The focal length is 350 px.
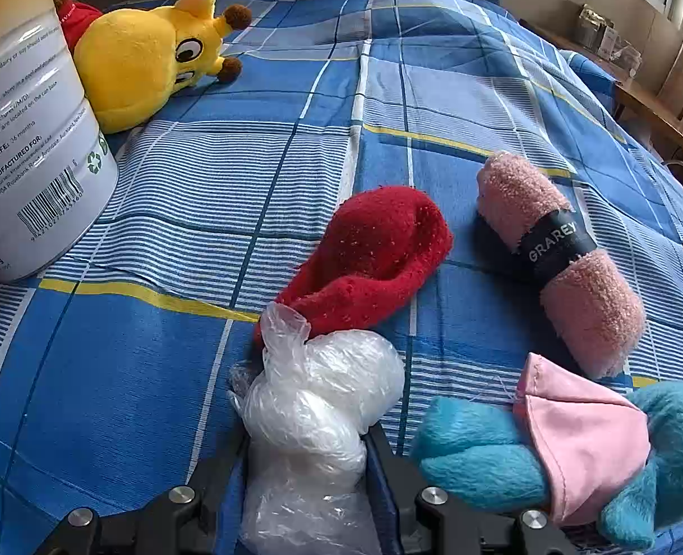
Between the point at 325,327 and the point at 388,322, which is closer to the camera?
the point at 325,327

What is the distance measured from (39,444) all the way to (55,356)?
43 millimetres

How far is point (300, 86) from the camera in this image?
0.855 ft

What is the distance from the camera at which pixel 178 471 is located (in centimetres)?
10.0

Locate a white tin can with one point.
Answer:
[1,132]

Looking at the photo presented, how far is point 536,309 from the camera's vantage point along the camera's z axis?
0.153 m

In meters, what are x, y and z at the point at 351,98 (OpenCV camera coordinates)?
(0.011, -0.143, 0.248)

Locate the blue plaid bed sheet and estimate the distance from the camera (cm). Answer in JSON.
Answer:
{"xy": [91, 396], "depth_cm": 11.1}

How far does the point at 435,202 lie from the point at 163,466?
18.5 centimetres

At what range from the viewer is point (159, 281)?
0.477ft

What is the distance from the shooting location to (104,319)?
0.132 meters

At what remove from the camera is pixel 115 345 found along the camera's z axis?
0.411 ft

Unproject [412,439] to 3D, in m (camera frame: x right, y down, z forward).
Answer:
(0.027, 0.058, 0.115)

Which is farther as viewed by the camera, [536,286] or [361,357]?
[536,286]

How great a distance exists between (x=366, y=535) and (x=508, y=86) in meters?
0.381

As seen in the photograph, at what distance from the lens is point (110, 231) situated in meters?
0.163

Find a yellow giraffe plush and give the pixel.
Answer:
[147, 59]

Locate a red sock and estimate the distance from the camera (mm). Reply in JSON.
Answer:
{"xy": [371, 261], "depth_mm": 130}

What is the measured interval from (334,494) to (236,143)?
0.680 ft

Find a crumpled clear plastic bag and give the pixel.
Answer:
[309, 435]

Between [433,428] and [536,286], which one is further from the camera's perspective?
[536,286]

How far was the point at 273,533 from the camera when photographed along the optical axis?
71mm

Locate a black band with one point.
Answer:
[562, 261]
